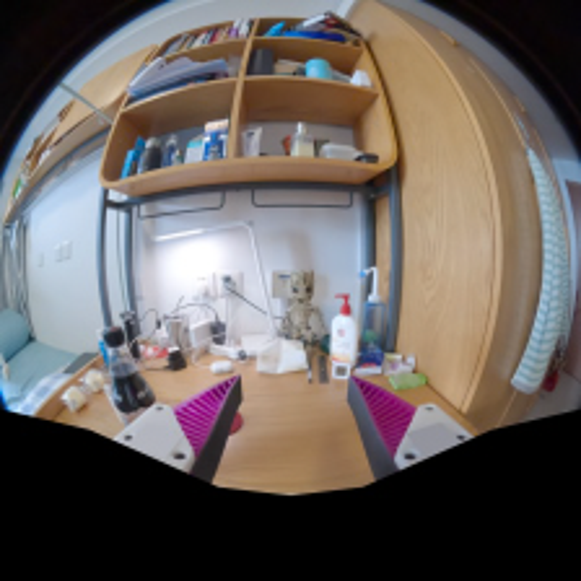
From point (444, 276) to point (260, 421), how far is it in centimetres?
48.4

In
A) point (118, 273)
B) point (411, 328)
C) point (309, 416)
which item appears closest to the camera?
point (309, 416)

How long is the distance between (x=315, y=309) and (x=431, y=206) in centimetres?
42.8

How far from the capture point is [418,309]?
510mm

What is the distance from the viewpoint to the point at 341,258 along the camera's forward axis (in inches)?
31.03

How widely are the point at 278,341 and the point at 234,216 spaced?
1.427ft

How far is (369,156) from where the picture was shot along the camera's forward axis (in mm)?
474

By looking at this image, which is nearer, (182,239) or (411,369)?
(411,369)

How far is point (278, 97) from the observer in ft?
1.653

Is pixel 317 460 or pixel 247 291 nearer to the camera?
pixel 317 460

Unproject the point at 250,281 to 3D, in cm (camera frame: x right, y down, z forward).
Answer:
(-14.2, -2.7, 76.3)

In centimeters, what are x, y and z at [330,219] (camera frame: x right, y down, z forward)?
(13.6, -24.6, 76.2)

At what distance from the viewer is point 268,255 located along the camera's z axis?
0.758 metres

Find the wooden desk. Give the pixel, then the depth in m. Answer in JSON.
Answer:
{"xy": [286, 442], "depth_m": 0.329}

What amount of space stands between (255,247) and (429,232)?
491mm

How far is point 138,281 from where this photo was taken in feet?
2.350

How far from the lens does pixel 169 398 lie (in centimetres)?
42.4

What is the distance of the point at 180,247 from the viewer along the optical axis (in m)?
0.719
